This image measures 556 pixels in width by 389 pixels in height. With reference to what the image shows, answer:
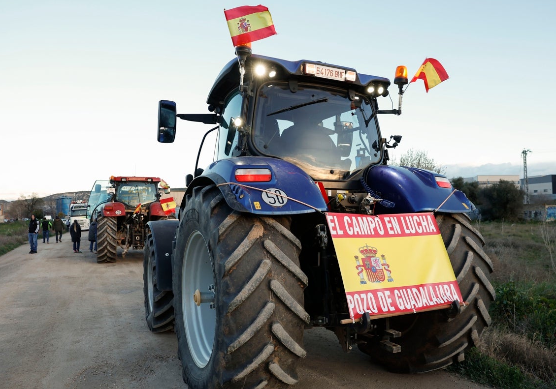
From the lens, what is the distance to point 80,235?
53.1 ft

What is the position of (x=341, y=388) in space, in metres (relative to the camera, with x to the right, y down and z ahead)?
(0.51, 1.57, 3.26)

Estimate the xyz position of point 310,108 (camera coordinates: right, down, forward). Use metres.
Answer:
(0.28, -0.76, 3.56)

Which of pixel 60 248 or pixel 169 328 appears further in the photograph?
pixel 60 248

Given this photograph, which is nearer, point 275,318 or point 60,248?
point 275,318

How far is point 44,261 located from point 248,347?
13.1 m

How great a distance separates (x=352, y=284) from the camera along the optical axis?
98.9 inches

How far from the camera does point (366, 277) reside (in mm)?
2582

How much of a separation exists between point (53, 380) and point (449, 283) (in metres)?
3.49

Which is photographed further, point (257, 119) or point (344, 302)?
point (257, 119)

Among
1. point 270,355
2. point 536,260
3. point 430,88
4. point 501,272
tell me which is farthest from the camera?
point 536,260

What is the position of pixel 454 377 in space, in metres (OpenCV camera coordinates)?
(1.51, 1.56, 3.43)

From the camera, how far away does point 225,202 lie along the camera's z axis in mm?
2707

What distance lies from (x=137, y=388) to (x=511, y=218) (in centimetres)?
3863

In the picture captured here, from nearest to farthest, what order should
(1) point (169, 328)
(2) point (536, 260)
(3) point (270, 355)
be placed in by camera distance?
(3) point (270, 355) < (1) point (169, 328) < (2) point (536, 260)

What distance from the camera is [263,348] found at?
2.27 metres

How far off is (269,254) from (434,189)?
1.60m

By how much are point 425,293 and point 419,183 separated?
909 millimetres

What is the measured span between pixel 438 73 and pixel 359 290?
8.68ft

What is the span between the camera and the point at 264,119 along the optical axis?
343 centimetres

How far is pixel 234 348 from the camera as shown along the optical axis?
7.38 ft

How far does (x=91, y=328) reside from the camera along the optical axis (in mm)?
5282

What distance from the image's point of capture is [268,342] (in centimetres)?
228
